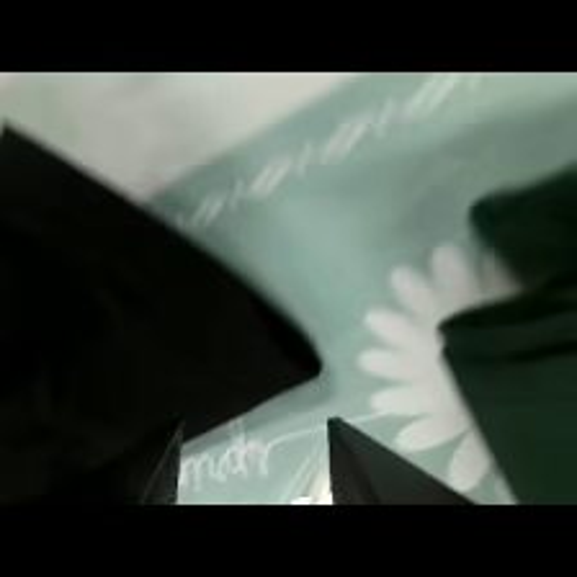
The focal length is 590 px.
Prompt: Need depth of the spot at pixel <258, 194> from the camera. Round it.
Response: 26 cm

Prompt: Camera-to-spot at pixel <372, 101> range? Round it.
Response: 23 cm

Prompt: Camera-to-spot at pixel <171, 351> range? Round it.
Response: 31 cm

Prompt: The spot at pixel <354, 230> or the spot at pixel <289, 413>, which one's closer?
Response: the spot at pixel <354, 230>

Prompt: Depth estimate for the spot at pixel <124, 331>, please. Round it.
Response: 31 cm

Prompt: camera to the spot at pixel <160, 235> distance pls
Round it.
Response: 29 cm

Prompt: What's the straight distance from the spot at pixel <160, 235> over to the spot at pixel <372, 101>? Round it.
Response: 11 cm

